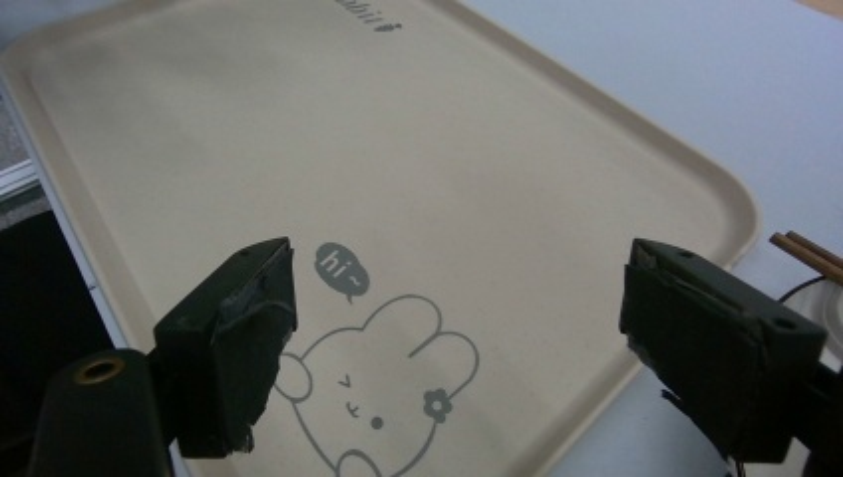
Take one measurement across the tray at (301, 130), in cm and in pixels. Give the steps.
Physical size ≈ 31.9 cm
Opposite edges: (74, 238), (748, 238)
Size in pixels = 748 − 74 = 674 px
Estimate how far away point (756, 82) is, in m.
0.278
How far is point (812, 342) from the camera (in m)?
0.063
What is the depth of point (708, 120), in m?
0.259
